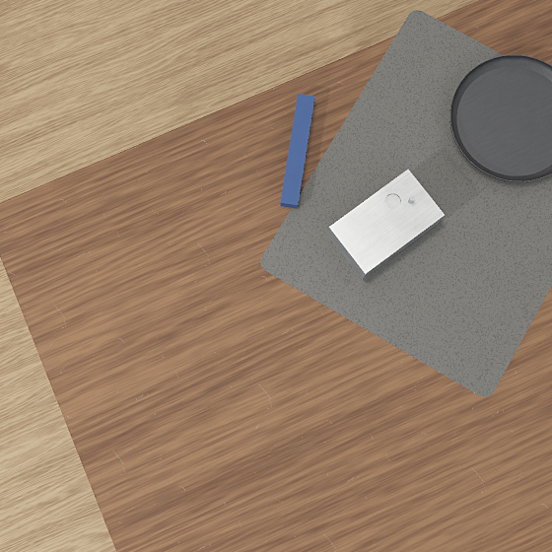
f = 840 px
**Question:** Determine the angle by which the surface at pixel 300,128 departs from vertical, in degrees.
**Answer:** 90

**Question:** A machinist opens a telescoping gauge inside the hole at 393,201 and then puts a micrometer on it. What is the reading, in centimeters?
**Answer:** 1.9

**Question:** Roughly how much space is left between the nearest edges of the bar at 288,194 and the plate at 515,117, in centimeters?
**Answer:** 17.1

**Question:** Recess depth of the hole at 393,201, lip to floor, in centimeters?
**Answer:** 0.4

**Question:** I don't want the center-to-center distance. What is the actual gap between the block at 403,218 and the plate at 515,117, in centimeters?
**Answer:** 7.4

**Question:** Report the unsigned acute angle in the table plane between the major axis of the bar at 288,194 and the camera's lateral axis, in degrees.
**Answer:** 81

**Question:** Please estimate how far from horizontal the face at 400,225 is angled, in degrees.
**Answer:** 0

